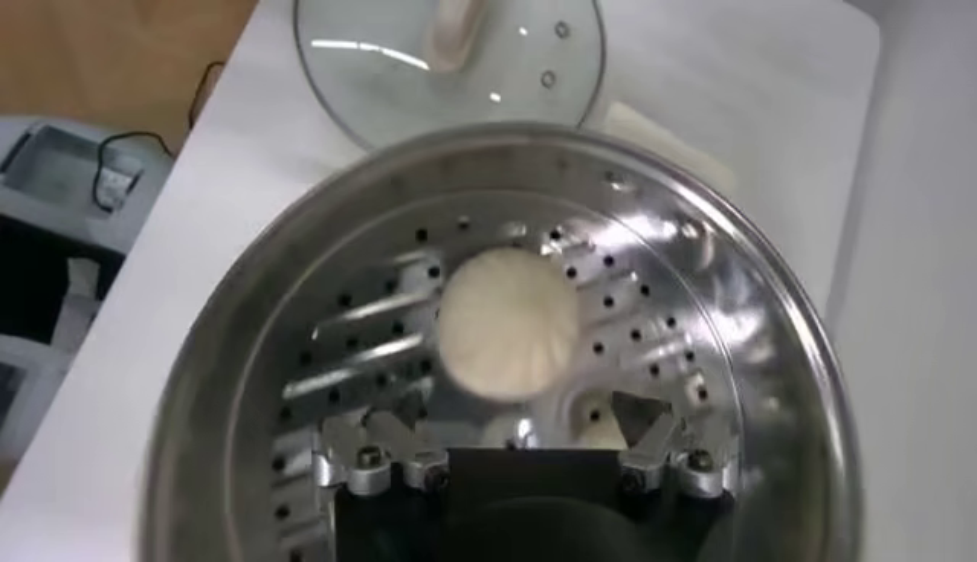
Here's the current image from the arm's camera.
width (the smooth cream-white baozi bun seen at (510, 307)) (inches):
2.8
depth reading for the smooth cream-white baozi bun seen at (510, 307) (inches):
9.5
